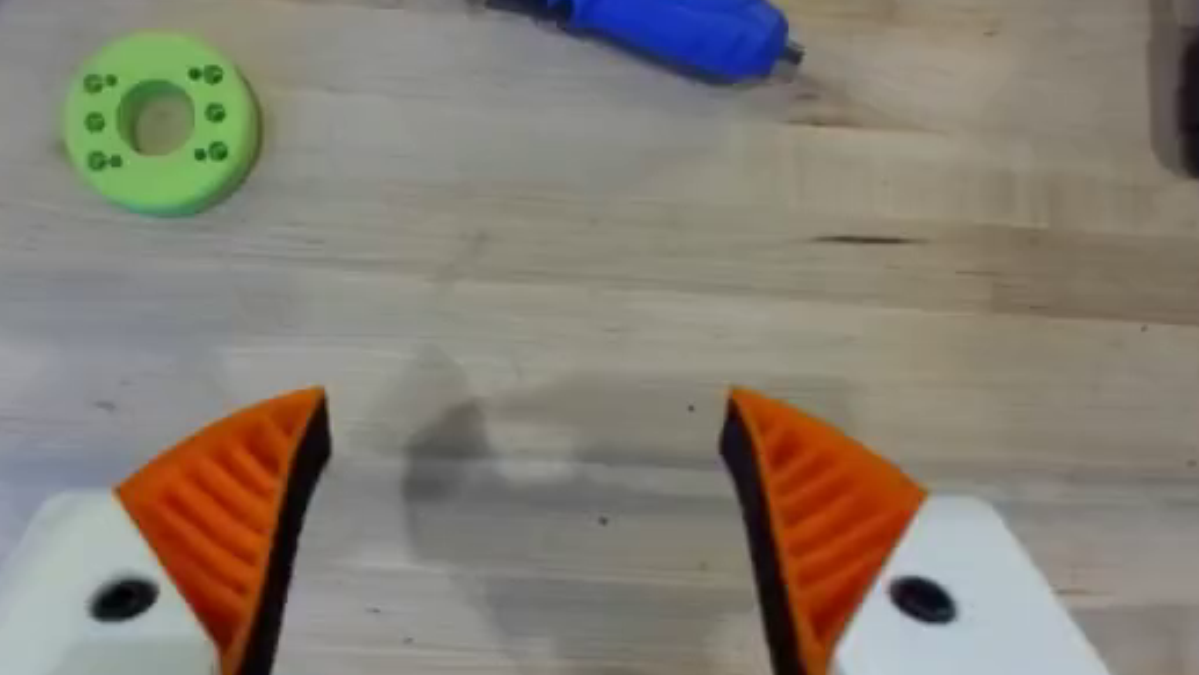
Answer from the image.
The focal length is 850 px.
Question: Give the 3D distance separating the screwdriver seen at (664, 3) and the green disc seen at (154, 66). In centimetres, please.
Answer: 25

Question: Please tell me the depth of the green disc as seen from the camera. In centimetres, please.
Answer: 42

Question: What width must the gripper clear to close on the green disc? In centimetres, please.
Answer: 9

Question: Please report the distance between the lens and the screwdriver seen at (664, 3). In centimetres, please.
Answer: 41

